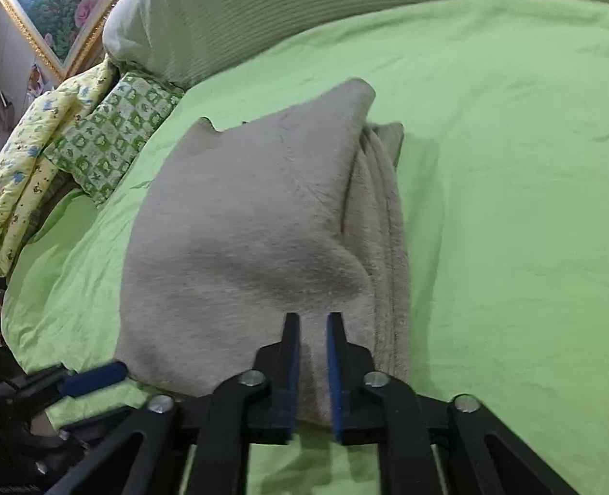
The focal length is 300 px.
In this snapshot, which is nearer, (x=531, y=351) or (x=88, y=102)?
(x=531, y=351)

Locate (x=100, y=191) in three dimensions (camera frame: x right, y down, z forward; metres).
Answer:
(-0.499, -0.135, 0.594)

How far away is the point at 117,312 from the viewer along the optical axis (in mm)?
302

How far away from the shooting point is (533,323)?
0.119 m

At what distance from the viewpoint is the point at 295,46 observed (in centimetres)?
45.2

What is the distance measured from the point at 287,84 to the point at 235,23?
225 mm

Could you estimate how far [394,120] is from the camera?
27.9 cm

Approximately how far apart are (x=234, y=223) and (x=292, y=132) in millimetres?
96

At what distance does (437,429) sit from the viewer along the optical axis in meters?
0.060

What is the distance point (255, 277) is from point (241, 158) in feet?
0.362

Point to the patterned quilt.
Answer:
(39, 159)

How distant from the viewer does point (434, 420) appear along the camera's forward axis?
6.2cm

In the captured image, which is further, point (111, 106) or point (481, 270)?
point (111, 106)

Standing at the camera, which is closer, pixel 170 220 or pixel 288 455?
pixel 288 455

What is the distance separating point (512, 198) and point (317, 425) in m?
0.193

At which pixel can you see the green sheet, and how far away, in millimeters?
[532,217], 150 millimeters

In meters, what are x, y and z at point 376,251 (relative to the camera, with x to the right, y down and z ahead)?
(0.039, 0.002, 0.156)

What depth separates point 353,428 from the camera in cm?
6.2

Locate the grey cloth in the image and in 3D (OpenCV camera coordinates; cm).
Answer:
(256, 236), at (-2.7, -0.6, 16.6)

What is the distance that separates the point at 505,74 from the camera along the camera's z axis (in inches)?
9.01
